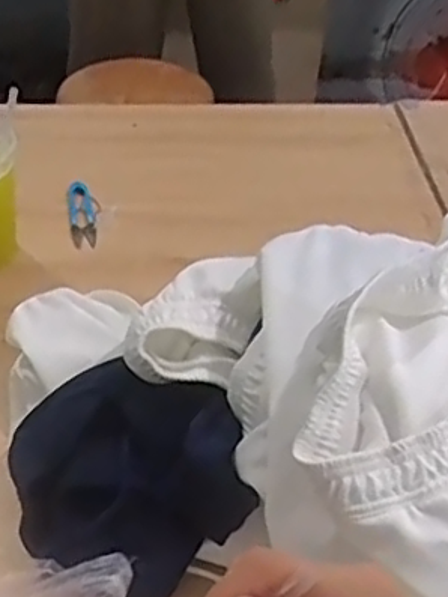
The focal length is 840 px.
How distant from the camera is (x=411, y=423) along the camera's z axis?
0.565 meters

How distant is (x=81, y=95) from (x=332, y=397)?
3.688 feet

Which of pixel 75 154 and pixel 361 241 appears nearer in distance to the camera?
pixel 361 241

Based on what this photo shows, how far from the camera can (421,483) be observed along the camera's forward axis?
21.01 inches

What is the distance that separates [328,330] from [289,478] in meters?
0.105

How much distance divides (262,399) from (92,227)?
0.426m

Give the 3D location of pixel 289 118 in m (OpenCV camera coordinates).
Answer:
(0.086, -0.239, 1.155)

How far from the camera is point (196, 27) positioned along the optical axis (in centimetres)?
164.4

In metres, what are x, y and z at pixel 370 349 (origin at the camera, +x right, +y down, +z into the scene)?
(0.102, 0.036, 0.593)

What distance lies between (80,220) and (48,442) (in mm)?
378

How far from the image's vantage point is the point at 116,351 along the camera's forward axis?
704 mm

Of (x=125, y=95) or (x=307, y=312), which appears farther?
(x=125, y=95)

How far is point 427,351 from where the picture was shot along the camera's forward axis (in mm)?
611

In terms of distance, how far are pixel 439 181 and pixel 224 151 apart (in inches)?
10.82

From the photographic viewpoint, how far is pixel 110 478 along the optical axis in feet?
2.094

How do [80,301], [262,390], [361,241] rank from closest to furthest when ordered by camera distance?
[262,390], [361,241], [80,301]

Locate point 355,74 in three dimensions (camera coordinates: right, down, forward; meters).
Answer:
(0.404, -0.691, 2.719)

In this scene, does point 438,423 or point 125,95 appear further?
point 125,95

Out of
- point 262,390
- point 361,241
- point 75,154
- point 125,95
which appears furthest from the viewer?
point 125,95

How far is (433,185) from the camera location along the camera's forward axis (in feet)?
3.590

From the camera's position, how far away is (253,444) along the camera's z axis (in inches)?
23.61

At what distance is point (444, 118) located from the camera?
115.3 centimetres

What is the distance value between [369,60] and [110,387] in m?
2.098
